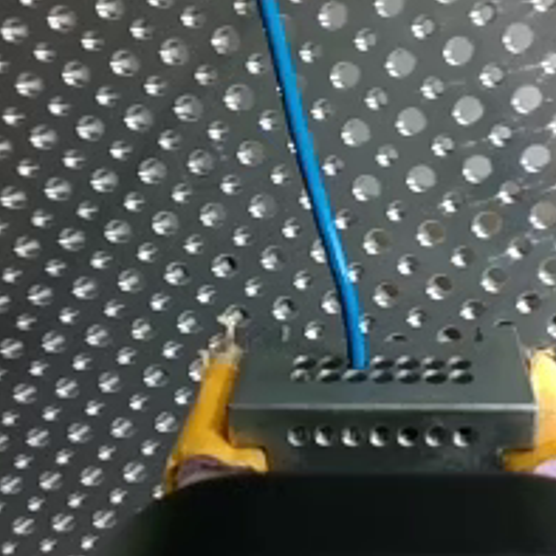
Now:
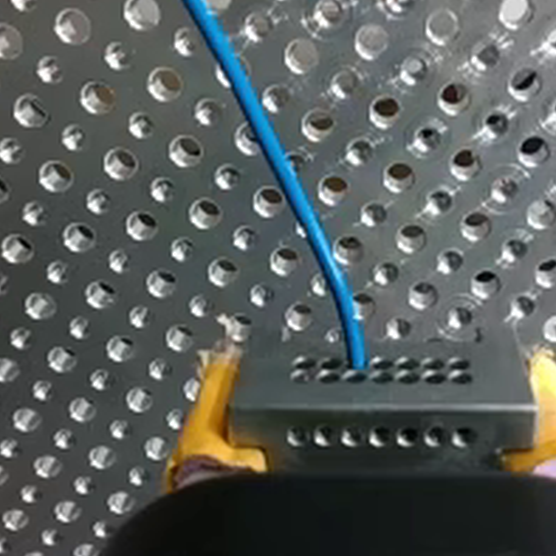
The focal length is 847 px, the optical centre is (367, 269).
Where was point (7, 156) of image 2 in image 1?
[312, 334]
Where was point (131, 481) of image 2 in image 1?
out of view
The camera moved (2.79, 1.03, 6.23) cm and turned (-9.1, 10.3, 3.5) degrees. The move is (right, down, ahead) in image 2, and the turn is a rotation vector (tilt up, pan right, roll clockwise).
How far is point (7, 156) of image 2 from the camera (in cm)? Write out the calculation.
Same point in image 1: (312, 334)
Lens distortion: small
Without the rotation = (312, 334) rotated by (9.1, -10.3, -3.5) degrees = (155, 207)
Shift in x = 155 - 7 = 148 px
Pixels from centre = 155 - 367 = -212 px
Depth = (focal length * move right - pixels from centre * move ahead) / shift = (847 * 2.79 - (-212) * 6.23) / 148 = (2363.13 - (-1320.76)) / 148 = 3683.89 / 148 = 24.9 cm
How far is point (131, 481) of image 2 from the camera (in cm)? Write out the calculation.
Same point in image 1: out of view, so can't triangulate
Estimated depth ~ 30.0 cm
